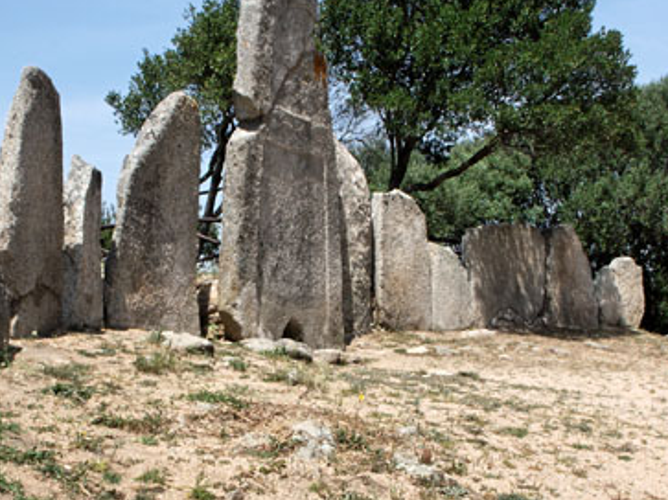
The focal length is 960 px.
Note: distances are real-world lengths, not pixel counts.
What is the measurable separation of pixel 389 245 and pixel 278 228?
130 inches

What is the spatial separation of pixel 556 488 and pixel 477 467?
539 mm

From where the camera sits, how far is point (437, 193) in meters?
24.5

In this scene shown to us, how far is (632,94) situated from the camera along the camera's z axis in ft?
58.3

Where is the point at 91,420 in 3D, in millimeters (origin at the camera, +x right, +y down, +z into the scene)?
(-1655, 1160, 6484)

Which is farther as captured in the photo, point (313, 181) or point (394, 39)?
point (394, 39)

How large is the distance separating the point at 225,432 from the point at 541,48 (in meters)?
11.7

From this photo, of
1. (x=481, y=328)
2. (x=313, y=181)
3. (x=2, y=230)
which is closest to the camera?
(x=2, y=230)

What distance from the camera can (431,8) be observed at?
1819cm

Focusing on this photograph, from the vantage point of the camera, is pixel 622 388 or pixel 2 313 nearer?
pixel 2 313

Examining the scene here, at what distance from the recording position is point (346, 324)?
14.3m

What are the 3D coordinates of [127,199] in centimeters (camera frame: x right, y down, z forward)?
(-233, -57, 1078)

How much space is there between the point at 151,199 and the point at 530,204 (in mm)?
15524

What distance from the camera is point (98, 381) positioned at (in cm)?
757

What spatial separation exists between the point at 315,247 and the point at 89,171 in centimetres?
383

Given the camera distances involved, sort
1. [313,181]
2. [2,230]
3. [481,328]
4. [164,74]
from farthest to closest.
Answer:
[164,74]
[481,328]
[313,181]
[2,230]

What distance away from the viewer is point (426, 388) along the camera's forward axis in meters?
9.60

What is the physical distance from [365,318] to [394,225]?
1755mm

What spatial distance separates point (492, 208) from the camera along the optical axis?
24.1 meters

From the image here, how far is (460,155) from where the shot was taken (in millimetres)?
25959

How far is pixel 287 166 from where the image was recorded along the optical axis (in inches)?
510

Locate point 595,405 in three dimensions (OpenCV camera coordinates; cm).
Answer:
(257, 154, 972)

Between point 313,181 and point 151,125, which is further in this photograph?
point 313,181
